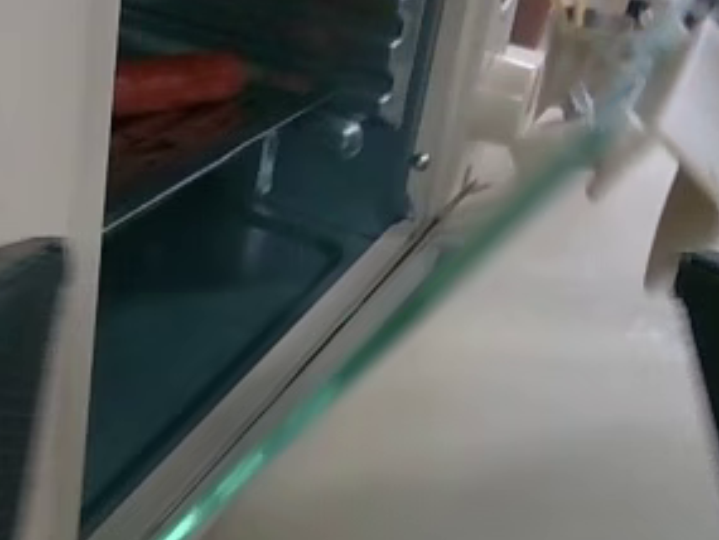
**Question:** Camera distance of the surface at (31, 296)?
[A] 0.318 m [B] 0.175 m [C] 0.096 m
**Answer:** C

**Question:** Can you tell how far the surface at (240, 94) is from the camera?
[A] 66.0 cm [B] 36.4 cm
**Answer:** B

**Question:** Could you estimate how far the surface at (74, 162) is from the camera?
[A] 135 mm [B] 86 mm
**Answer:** A

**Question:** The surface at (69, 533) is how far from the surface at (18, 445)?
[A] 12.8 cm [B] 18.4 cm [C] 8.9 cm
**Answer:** C

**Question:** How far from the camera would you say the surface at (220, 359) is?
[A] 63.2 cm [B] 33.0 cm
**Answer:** B

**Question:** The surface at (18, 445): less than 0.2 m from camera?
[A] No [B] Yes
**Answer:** B

